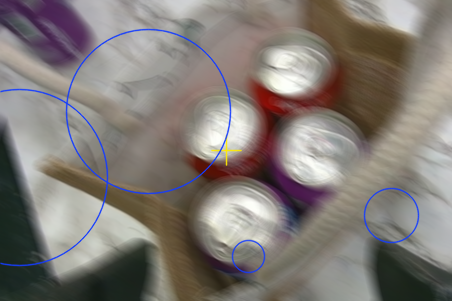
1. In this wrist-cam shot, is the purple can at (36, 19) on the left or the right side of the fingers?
left
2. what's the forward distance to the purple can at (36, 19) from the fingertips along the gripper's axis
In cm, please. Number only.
29.4
